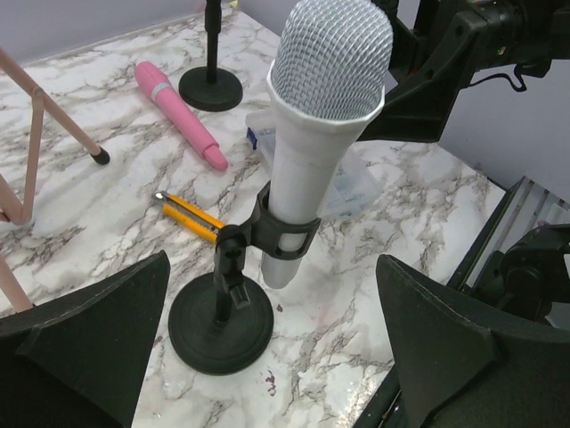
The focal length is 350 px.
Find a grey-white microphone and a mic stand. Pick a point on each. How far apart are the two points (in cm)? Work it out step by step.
Grey-white microphone: at (329, 67), depth ≈ 13.0 cm
Mic stand: at (220, 318), depth ≈ 37.0 cm
Offset in the image plane ≈ 18.5 cm
Depth offset = 37.0 − 13.0 = 24.0 cm
Straight-line distance = √(offset in the image plane² + depth offset²) = √(18.5² + 24.0²) = 30.3 cm
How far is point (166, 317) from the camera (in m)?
0.38
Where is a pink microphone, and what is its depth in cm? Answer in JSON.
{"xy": [155, 85], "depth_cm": 53.9}
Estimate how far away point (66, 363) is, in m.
0.08
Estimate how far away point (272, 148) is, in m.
0.50
